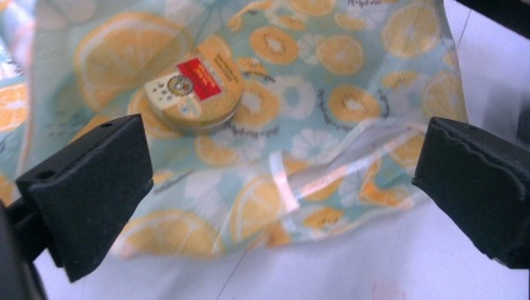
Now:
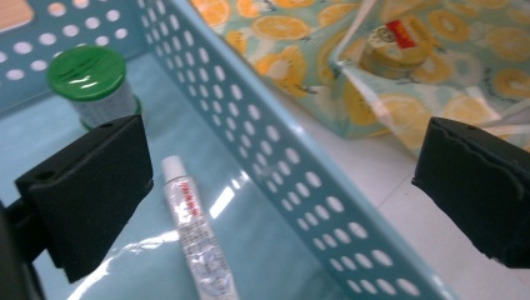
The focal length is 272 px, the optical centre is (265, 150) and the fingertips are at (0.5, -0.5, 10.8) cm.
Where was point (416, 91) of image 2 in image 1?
[186, 196]
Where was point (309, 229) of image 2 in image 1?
out of view
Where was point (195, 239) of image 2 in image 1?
out of view
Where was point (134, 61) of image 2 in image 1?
out of view
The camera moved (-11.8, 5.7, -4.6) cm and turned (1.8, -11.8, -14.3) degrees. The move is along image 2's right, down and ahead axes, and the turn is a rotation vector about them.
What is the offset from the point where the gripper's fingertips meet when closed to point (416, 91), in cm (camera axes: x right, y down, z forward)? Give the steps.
Same point in image 1: (186, 196)
Lens distortion: small
With the camera's turn undone = (186, 196) rotated by (-1.8, 11.8, 14.3) degrees = (234, 189)
Disparity in x = 234 − 416 = -182 px
Pixels from centre = 234 − 265 = -31 px
Depth = (focal length × move right − pixels from centre × move ahead) ÷ disparity = (272 × (-11.8) − (-31) × (-4.6)) ÷ (-182) = (-3209.6 − 142.6) ÷ (-182) = -3352.2 ÷ (-182) = 18.4 cm
Right of the camera = (x − centre x) × depth ÷ focal length = (416 − 265) × 18.4 ÷ 272 = 10.2 cm
Down from the camera = (y − centre y) × depth ÷ focal length = (91 − 150) × 18.4 ÷ 272 = -4.0 cm
Offset = (right, down, depth) − fingertips = (10.2, -4.0, 18.4) − (0.5, -0.5, 10.8) = (9.7, -3.5, 7.6) cm
Would closing now pinch that exact spot? no
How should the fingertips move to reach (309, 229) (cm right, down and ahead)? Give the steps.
Same point in image 1: out of view, so can't triangulate
Depth ≈ 16.2 cm
Right of the camera = (x − centre x) × depth ÷ focal length = (309 − 265) × 16.2 ÷ 272 = 2.6 cm
Down from the camera = (y − centre y) × depth ÷ focal length = (229 − 150) × 16.2 ÷ 272 = 4.7 cm
Offset = (right, down, depth) − fingertips = (2.6, 4.7, 16.2) − (0.5, -0.5, 10.8) = (2.1, 5.2, 5.4) cm
Would closing now pinch that exact spot? no
